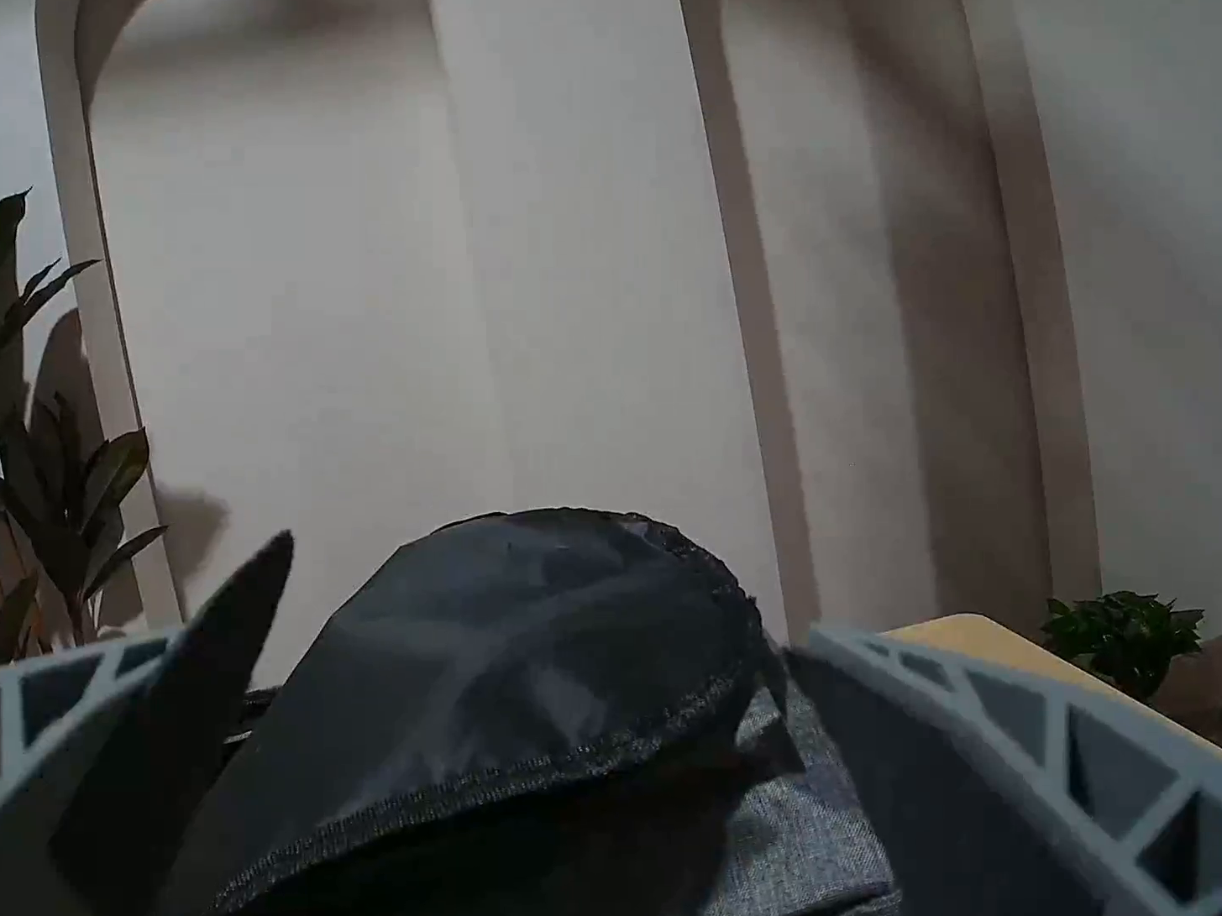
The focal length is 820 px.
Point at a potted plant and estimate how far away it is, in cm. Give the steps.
Location: (1118, 636)
Opposite edges: (1048, 616), (1174, 656)
Span in the image = √((1174 − 1048)² + (656 − 616)²) = 132 px
Actual span ≈ 26.8 cm
Distance = focal length × actual span ÷ span in the image = 820 × 26.8 ÷ 132 = 166.5 cm
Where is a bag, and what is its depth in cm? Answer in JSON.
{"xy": [536, 913], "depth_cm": 19.7}
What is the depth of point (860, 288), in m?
1.872
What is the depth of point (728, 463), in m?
1.676
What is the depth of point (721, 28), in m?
1.815
